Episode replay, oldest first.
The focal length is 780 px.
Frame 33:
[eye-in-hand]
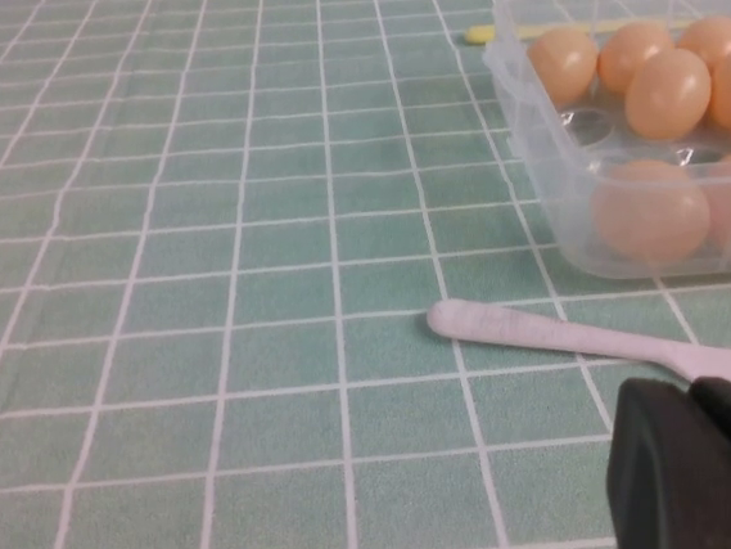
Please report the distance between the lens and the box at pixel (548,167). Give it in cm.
35.9 centimetres
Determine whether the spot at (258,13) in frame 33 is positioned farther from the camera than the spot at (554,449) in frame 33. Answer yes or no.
yes
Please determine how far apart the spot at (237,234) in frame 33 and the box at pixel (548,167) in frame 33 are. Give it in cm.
16.0 centimetres
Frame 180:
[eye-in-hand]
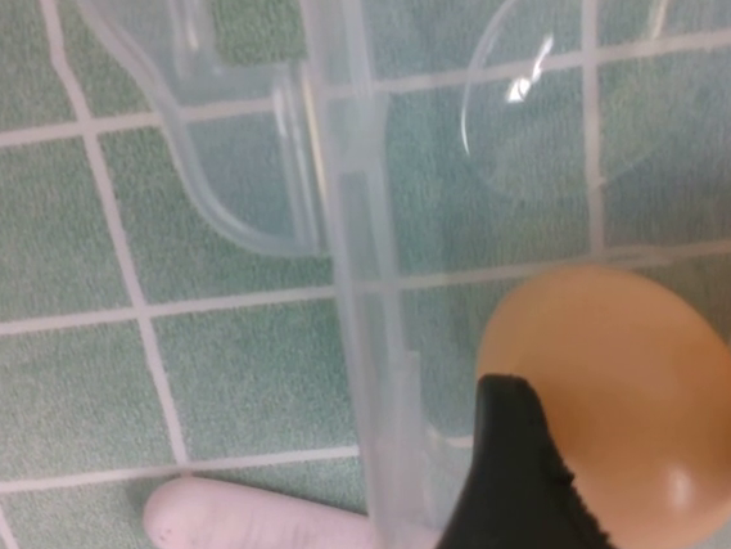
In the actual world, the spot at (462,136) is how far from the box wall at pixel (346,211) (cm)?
2.9 centimetres
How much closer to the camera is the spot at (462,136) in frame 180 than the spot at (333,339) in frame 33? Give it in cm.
18.3 centimetres
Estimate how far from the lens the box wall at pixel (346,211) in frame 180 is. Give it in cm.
16.2 centimetres
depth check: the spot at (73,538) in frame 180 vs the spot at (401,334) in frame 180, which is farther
the spot at (73,538) in frame 180
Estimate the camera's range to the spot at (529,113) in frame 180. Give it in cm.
14.9 centimetres
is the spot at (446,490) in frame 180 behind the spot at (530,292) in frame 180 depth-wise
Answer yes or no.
yes
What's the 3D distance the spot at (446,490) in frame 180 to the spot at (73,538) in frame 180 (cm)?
9.2 centimetres
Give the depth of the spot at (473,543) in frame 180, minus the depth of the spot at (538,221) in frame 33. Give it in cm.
-32.6 centimetres
